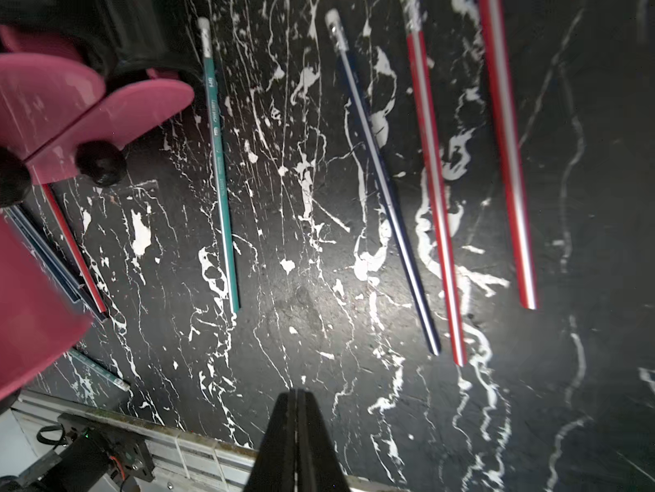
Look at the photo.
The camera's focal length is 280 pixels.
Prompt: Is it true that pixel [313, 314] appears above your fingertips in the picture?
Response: yes

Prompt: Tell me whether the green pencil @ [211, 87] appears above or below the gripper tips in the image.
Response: above

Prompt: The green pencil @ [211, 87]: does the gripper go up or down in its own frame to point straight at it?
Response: up

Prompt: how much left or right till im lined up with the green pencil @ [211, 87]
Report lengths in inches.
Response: left: 2.2 inches

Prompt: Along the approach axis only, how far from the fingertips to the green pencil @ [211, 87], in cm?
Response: 14.0 centimeters

